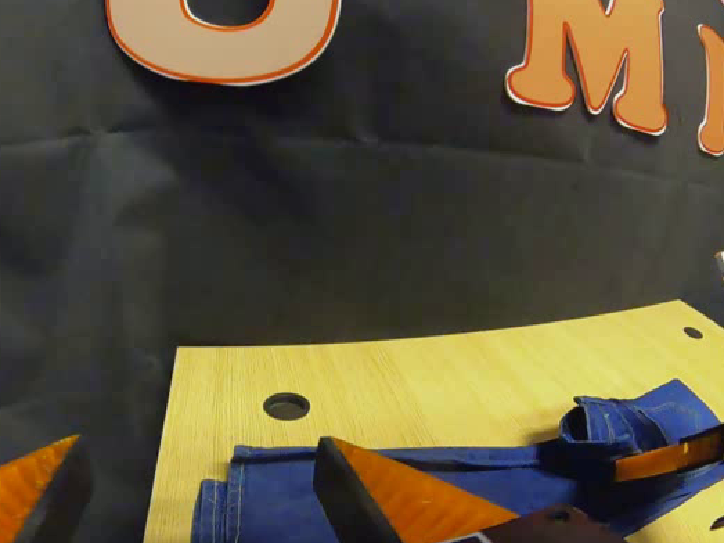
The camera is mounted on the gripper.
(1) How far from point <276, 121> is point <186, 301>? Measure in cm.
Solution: It comes to 30.7cm.
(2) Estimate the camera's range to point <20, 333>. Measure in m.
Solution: I'd say 0.454m.
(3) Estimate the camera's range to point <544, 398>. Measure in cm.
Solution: It's about 60.6cm away.
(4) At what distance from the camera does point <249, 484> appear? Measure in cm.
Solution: I'd say 38.7cm.
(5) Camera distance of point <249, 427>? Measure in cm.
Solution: Point <249, 427> sits about 48.3cm away.
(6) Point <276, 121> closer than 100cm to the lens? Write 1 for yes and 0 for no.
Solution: 1
